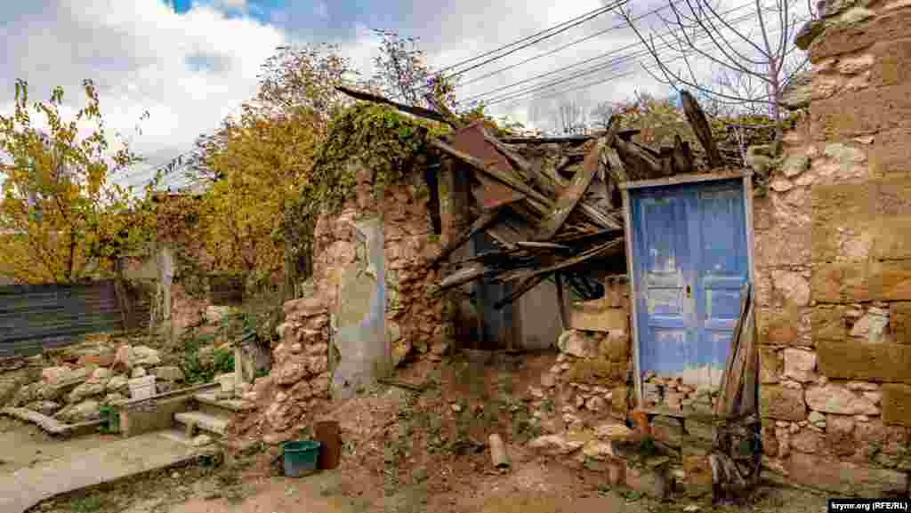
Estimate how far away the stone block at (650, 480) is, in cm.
510.2
